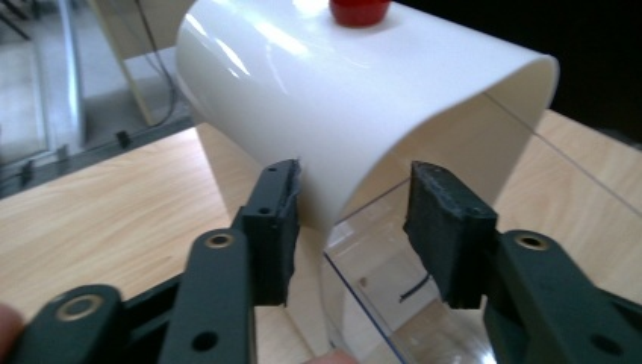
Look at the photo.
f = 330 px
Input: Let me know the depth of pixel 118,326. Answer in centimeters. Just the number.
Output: 5.9
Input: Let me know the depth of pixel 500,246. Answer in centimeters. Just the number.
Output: 7.1
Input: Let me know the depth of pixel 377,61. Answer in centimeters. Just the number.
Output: 11.3
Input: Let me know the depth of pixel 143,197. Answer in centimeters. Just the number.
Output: 36.4
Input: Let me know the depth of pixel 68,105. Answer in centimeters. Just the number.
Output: 173.5
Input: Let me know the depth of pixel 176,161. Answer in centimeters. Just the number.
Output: 40.4
